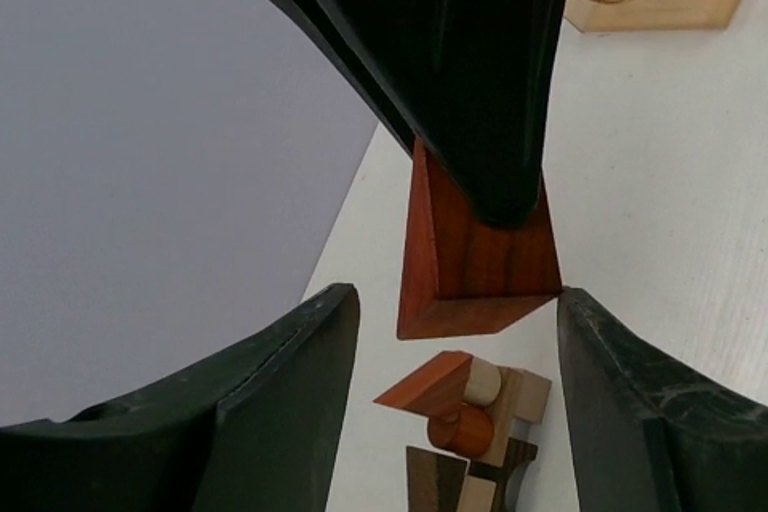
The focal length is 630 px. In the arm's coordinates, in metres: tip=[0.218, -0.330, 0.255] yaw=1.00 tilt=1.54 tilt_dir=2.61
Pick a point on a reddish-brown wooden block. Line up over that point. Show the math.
Reddish-brown wooden block: at (474, 279)
Going straight down, the gripper lands at: (455, 300)
Offset right in the picture ≈ 0.015 m
Offset up in the picture ≈ -0.005 m, ignoring height (the point only appears above the landing spot because of the viewpoint)
Picture right, in the arm's axes = (cos(yaw), sin(yaw)) = (cos(1.00), sin(1.00)) = (0.540, 0.841)
Picture up, in the arm's axes = (-sin(yaw), cos(yaw)) = (-0.841, 0.540)
Move = offset right · picture right + offset up · picture up = 0.015 · (0.540, 0.841) + (-0.005) · (-0.841, 0.540) = (0.012, 0.010) m
New position = tip + move = (0.218, -0.330) + (0.012, 0.010) = (0.230, -0.320) m
Length of the move = √(0.012² + 0.010²) = 0.016 m
Lined up to begin with (within 0.02 m)? 0.016 < 0.02, so yes
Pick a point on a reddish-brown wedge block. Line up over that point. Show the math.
Reddish-brown wedge block: at (431, 391)
Going straight down, the gripper lands at: (455, 300)
Offset right in the picture ≈ -0.159 m
Offset up in the picture ≈ 0.063 m, ignoring height (the point only appears below the landing spot because of the viewpoint)
Picture right, in the arm's axes = (cos(yaw), sin(yaw)) = (cos(1.00), sin(1.00)) = (0.540, 0.841)
Picture up, in the arm's axes = (-sin(yaw), cos(yaw)) = (-0.841, 0.540)
Move = offset right · picture right + offset up · picture up = -0.159 · (0.540, 0.841) + 0.063 · (-0.841, 0.540) = (-0.139, -0.100) m
New position = tip + move = (0.218, -0.330) + (-0.139, -0.100) = (0.079, -0.430) m
Length of the move = √((-0.139)² + (-0.100)²) = 0.171 m
Lined up to begin with (within 0.02 m)? 0.171 ≥ 0.02, so no
